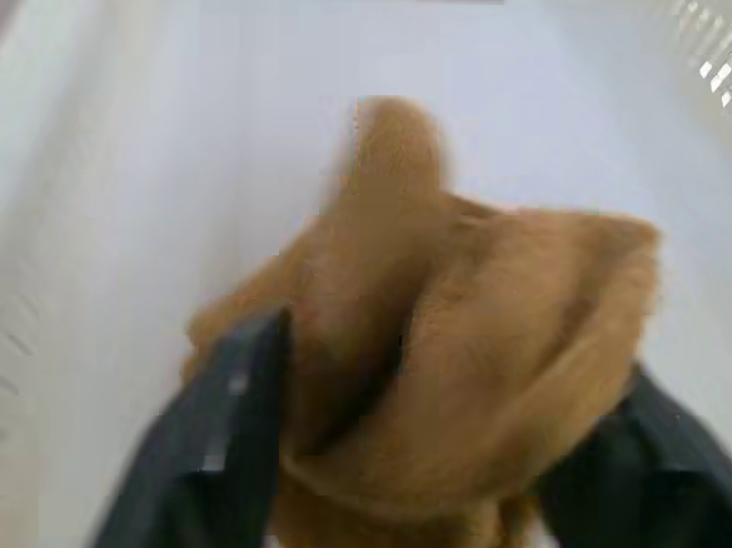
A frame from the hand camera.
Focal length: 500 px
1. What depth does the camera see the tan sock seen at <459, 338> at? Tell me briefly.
6.8 cm, roughly.
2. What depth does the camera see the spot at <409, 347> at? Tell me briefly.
7.6 cm, roughly.
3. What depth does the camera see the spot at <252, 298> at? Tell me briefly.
11.1 cm, roughly.
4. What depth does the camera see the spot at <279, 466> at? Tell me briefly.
8.5 cm, roughly.
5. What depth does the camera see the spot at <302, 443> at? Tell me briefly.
8.8 cm, roughly.
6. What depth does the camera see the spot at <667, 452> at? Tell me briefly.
6.1 cm, roughly.
